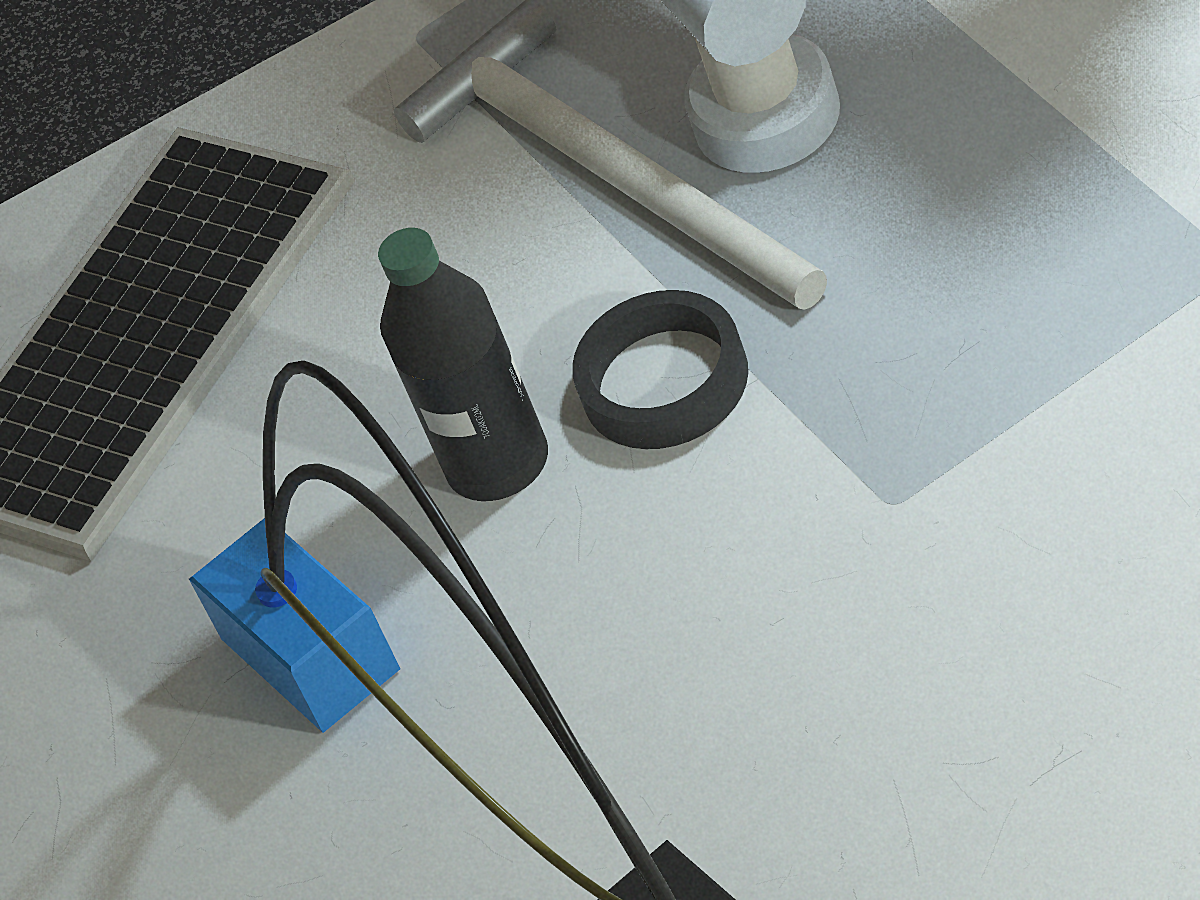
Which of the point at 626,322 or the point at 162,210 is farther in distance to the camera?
the point at 162,210

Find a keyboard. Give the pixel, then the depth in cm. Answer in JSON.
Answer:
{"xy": [148, 330], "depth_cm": 246.8}

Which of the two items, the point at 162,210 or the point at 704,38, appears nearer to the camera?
the point at 704,38

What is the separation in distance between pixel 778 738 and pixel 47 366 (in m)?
0.544

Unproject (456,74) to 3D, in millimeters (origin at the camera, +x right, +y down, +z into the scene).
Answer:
(-86, -226, 2525)

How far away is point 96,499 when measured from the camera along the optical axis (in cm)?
239.3

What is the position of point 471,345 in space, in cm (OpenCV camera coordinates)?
(-6.9, -5.6, 225.0)

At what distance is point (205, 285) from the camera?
2479 millimetres

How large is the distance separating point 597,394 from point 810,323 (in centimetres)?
12.9

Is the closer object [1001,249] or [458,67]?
[1001,249]

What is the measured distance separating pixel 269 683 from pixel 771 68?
460 millimetres

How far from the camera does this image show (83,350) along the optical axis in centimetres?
247.5

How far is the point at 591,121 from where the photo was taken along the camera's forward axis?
8.134 feet

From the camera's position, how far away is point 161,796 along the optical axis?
2.267 m

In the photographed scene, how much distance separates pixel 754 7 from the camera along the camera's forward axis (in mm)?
2355

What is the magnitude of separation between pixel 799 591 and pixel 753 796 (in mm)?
132

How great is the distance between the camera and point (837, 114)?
2451 mm

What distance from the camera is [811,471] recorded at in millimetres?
2294
